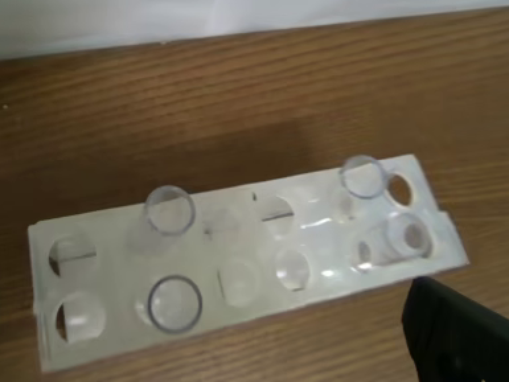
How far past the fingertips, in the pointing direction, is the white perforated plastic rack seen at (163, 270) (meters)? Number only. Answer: 0.057
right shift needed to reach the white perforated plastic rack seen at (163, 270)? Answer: No
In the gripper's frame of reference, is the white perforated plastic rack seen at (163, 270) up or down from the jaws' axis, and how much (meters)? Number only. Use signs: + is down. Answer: 0.044
